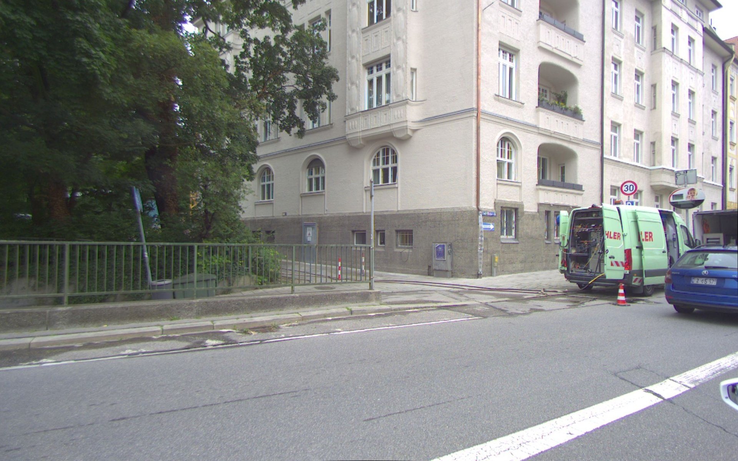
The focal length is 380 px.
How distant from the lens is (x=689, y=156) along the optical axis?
1055 inches

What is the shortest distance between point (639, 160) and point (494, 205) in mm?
14245

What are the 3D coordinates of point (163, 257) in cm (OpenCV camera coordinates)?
(-666, 76, 1208)

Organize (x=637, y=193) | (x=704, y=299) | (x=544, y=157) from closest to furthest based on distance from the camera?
(x=704, y=299)
(x=544, y=157)
(x=637, y=193)

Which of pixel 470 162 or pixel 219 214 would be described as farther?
pixel 470 162

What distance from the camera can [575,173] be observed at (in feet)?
65.2

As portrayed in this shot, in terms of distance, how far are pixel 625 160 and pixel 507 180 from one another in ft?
36.3

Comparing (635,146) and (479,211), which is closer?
(479,211)

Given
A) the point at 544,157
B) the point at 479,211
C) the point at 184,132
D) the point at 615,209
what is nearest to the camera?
the point at 615,209

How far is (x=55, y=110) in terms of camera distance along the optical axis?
393 inches

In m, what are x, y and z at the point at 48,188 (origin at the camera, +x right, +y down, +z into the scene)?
(-9.80, -1.32, 11.46)

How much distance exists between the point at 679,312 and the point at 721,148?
113 feet

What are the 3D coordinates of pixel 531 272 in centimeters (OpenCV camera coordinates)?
(675, 161, 1598)

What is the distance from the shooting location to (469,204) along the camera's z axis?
1560cm

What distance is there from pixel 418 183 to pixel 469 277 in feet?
15.7

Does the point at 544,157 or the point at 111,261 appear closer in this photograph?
the point at 111,261

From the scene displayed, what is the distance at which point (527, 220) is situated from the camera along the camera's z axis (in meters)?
17.4

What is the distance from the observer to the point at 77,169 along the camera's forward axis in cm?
1099

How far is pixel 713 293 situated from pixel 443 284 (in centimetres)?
724

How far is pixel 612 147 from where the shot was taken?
73.8 feet

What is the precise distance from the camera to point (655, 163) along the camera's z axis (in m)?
23.9

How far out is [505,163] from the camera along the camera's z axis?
57.0ft

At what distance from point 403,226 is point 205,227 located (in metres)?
8.56
